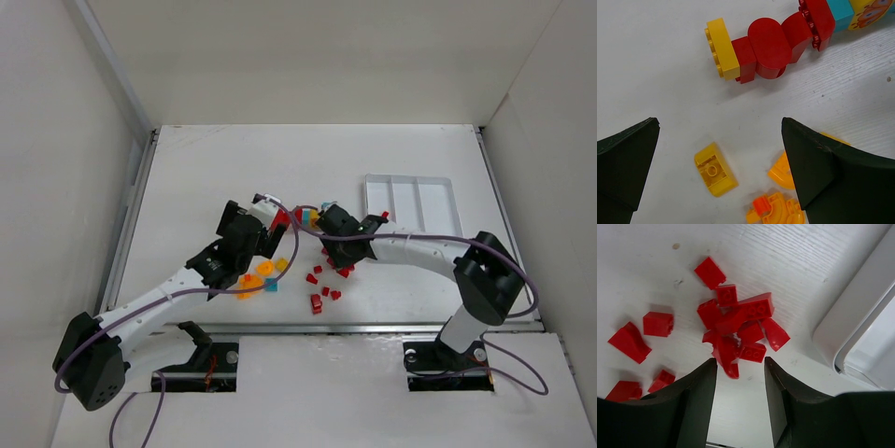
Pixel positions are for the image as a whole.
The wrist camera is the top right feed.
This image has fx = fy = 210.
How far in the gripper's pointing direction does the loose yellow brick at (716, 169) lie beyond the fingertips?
1.2 cm.
